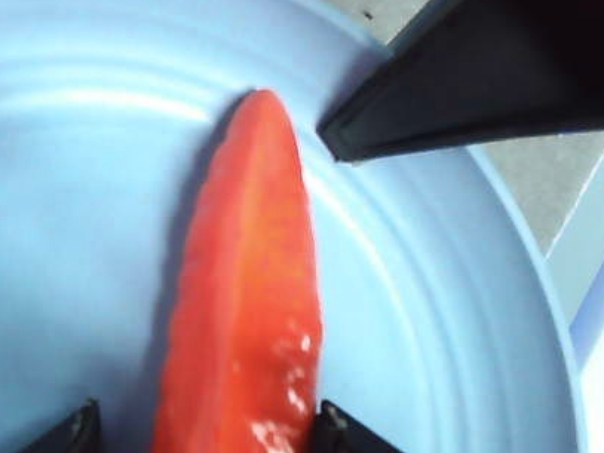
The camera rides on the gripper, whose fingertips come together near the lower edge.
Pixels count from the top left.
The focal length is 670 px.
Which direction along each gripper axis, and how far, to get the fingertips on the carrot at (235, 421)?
Shift 0.1 inches right, 0.3 inches up and 0.1 inches back.
